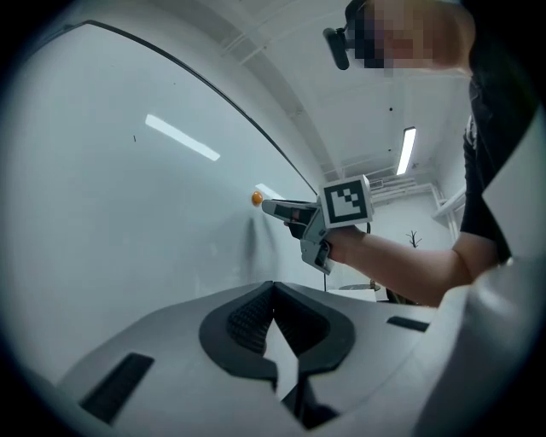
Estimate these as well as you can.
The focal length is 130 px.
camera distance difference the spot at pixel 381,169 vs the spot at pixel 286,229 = 2.358 metres
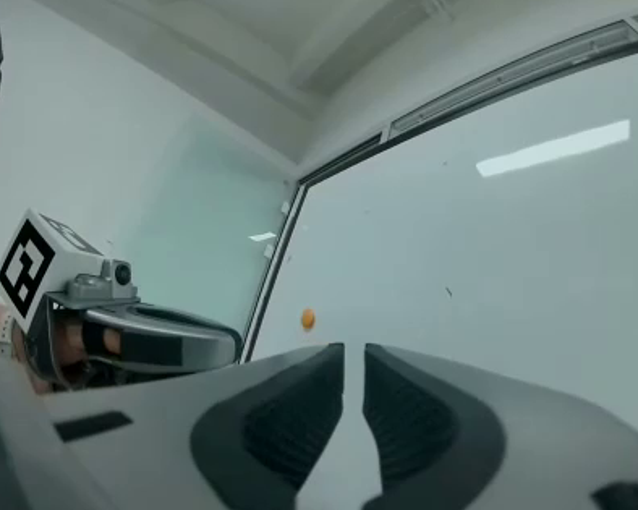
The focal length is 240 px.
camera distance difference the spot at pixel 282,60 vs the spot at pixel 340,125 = 0.370 metres
